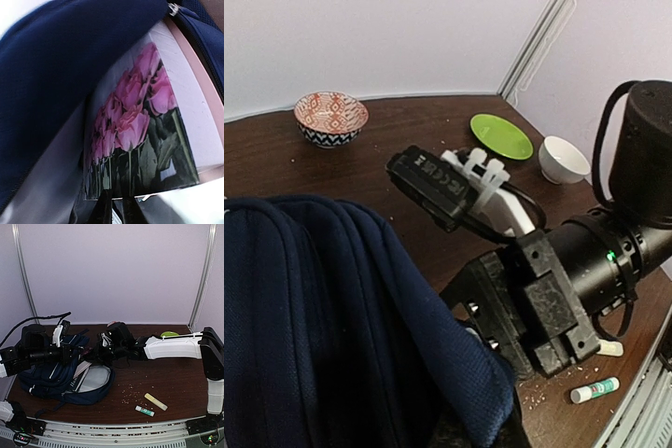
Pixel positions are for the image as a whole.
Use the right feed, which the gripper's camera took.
How far is the green plate at (501, 134) from where the picture was taken?
0.682 m.
The orange patterned bowl at (329, 116) or the surface at (570, 79), farther from camera?
The surface at (570, 79).
Can you tell how far the surface at (454, 103) is from the camera?
0.711 m.
Which is closer to the camera if you compare the surface at (396, 329) and the surface at (661, 375)?
The surface at (396, 329).
